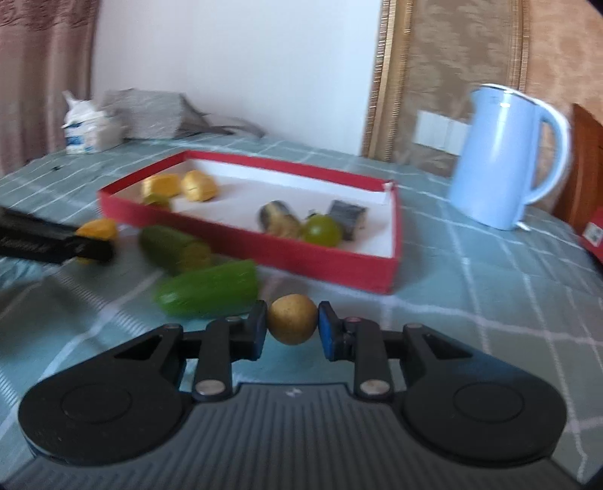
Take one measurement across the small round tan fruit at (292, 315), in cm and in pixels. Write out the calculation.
Actual size ~ 2.5 cm
Endpoints: (292, 293), (292, 345)
Size in pixels = 345 - 293 = 52 px
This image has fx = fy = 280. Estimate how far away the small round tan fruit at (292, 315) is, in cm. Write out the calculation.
Depth = focal length * actual size / size in pixels = 280 * 2.5 / 52 = 13.5 cm
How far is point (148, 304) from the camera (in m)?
0.182
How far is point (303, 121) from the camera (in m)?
0.804
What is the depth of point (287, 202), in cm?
34.6
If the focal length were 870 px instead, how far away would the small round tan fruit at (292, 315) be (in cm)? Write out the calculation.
Depth = focal length * actual size / size in pixels = 870 * 2.5 / 52 = 41.8 cm
